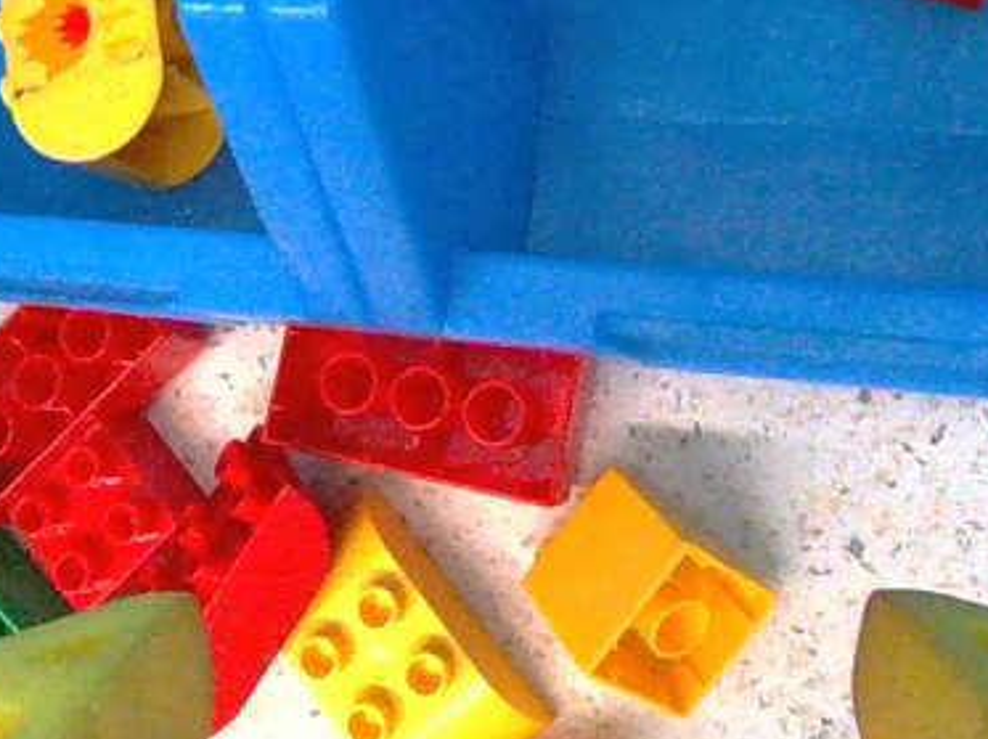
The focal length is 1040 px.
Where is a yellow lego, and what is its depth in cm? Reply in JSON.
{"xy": [644, 607], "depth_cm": 19.5}
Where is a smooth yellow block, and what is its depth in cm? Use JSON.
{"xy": [395, 660], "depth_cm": 20.7}
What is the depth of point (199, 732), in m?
0.09
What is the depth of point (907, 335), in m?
0.16
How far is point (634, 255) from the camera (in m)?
0.23
